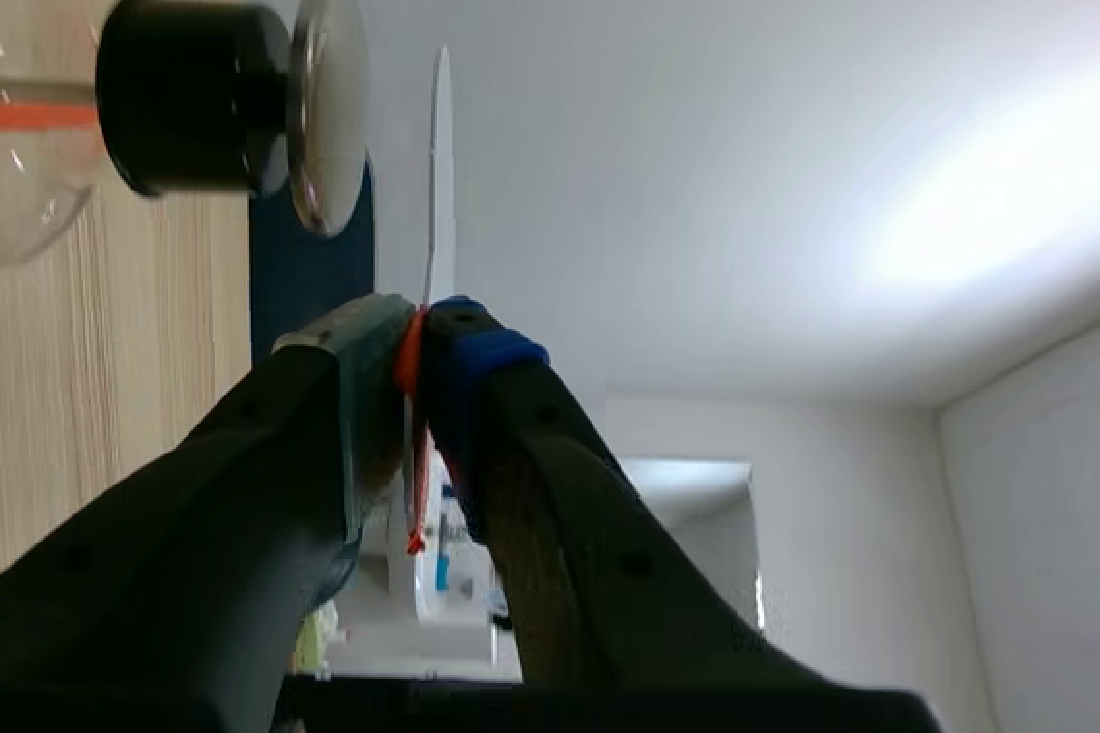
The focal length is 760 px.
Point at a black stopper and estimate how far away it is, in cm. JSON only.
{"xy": [192, 74], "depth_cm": 12.9}
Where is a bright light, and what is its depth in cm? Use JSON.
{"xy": [1019, 184], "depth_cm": 146.0}
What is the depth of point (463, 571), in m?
2.439
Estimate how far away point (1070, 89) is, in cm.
123.7
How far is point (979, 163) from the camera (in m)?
1.416
